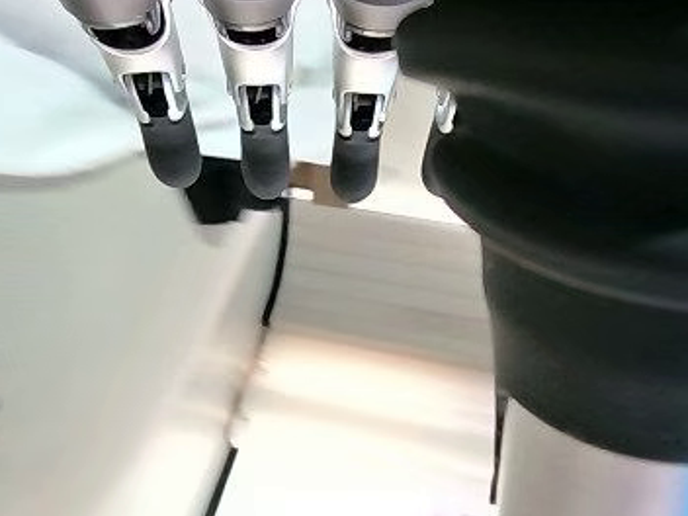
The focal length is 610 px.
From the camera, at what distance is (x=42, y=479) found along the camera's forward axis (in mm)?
299

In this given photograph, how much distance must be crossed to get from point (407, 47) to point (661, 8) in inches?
0.90

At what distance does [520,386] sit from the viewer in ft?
0.21

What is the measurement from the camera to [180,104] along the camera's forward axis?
14.6 cm

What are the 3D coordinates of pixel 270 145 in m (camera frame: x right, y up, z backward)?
(-0.019, 0.029, -0.163)

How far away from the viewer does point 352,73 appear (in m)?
0.14

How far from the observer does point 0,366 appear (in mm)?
250

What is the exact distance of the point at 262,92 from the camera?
5.88 inches

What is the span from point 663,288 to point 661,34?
0.02m

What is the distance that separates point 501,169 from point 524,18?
0.01m

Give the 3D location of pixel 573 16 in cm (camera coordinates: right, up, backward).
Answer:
(1.7, 1.8, -4.9)

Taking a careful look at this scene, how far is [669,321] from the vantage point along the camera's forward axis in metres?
0.05

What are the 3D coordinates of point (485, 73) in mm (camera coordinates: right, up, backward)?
(12, 16, -55)

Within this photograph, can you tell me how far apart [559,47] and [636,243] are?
1.7cm

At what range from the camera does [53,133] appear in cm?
22.0

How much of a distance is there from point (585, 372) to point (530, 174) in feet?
0.06

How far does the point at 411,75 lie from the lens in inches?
2.57
